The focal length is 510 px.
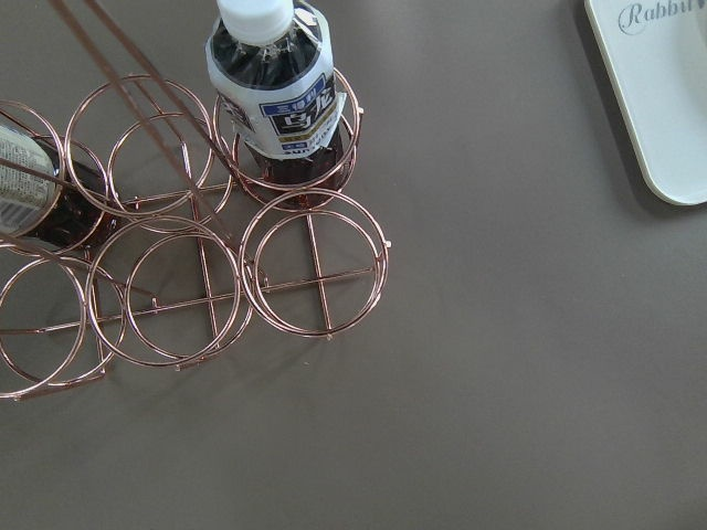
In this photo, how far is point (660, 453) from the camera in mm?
407

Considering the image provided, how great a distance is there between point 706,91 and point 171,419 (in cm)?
52.1

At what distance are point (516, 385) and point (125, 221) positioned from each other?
336mm

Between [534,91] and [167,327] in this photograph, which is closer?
[167,327]

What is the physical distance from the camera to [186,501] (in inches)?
15.14

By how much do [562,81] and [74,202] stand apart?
392mm

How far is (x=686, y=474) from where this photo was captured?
40.6 centimetres

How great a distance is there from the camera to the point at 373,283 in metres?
0.41

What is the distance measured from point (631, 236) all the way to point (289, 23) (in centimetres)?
33.8

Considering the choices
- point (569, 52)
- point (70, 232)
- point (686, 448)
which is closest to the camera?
point (70, 232)

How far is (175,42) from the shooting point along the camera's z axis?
42.6cm

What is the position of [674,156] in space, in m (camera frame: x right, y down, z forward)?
(0.271, -0.095, 0.433)

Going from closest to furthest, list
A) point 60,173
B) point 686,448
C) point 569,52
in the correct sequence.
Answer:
point 60,173
point 686,448
point 569,52

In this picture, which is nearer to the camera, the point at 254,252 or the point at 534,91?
the point at 254,252

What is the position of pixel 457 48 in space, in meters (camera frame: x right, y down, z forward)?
(0.088, -0.187, 0.437)

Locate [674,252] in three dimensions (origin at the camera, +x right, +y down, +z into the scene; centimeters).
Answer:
(26.6, -1.3, 42.6)

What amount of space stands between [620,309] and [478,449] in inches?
6.38

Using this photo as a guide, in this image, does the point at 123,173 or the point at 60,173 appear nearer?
the point at 60,173

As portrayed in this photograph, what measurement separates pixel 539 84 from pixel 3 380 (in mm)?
490

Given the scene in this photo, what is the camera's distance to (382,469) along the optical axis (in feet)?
1.29

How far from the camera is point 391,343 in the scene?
16.00 inches

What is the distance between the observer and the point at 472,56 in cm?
43.7

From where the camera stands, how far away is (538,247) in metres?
0.42
